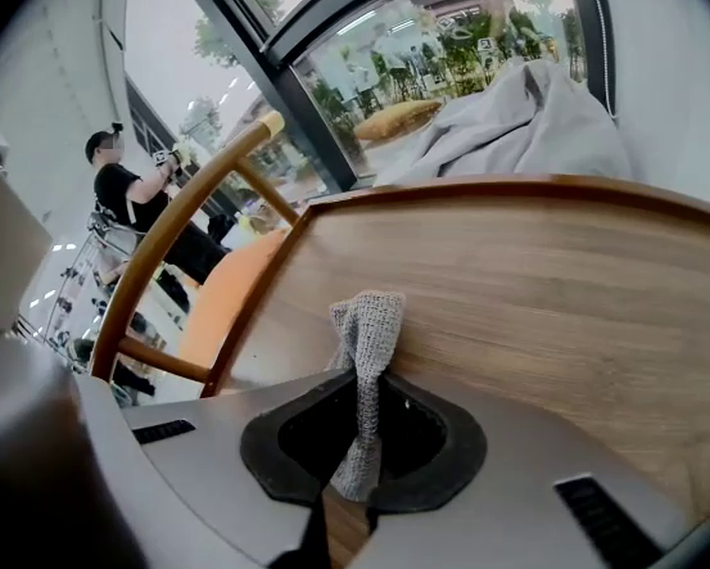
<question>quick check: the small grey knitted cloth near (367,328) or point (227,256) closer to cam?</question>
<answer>The small grey knitted cloth near (367,328).</answer>
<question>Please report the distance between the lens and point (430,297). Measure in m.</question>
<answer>0.114 metres.</answer>
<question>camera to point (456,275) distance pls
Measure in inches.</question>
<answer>4.4 inches.</answer>
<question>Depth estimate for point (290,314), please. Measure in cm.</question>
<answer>17.7 centimetres.</answer>
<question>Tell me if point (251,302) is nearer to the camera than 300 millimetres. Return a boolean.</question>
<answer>True</answer>
